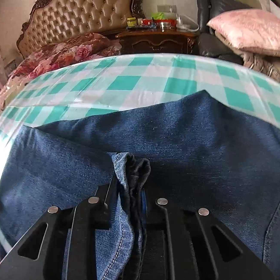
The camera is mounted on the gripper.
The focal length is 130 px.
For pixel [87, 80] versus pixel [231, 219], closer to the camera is pixel [231, 219].
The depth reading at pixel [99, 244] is 85 millimeters.
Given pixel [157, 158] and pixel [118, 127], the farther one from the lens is pixel [118, 127].
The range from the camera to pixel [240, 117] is 132 millimeters.
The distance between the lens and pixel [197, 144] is 122 millimeters.
